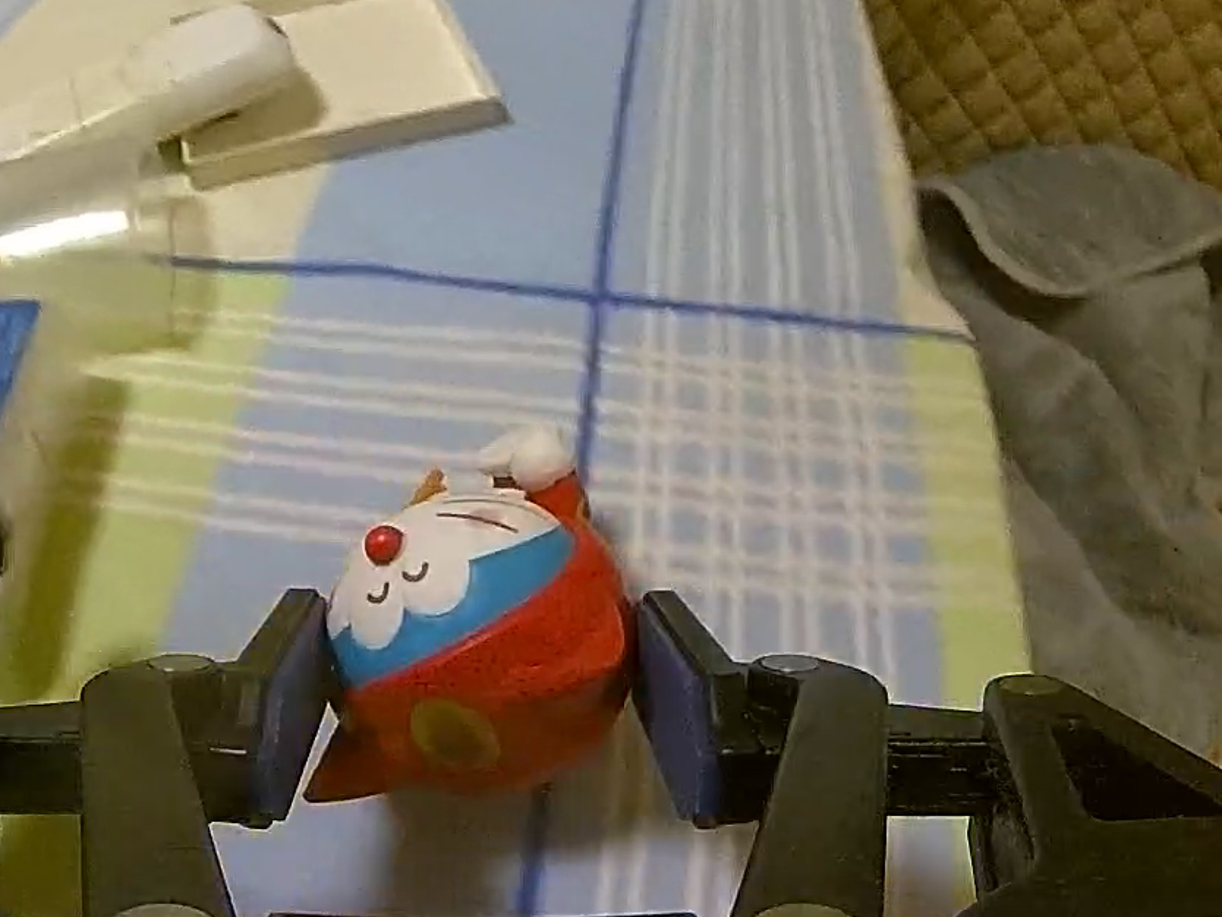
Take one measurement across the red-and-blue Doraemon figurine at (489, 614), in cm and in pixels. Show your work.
Physical span ≈ 3.4 cm
Opposite edges: (330, 625), (627, 605)
Apparent span = √((627 − 330)² + (625 − 605)²) = 298 px
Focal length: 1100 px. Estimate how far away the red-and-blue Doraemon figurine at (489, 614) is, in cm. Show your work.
Distance = focal length × physical span / apparent span = 1100 × 3.4 / 298 = 12.6 cm
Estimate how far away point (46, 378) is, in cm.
21.3
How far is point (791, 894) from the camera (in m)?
0.06
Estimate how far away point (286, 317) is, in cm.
25.8
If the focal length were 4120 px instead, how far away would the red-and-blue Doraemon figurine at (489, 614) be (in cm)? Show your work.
Distance = focal length × physical span / apparent span = 4120 × 3.4 / 298 = 47.0 cm
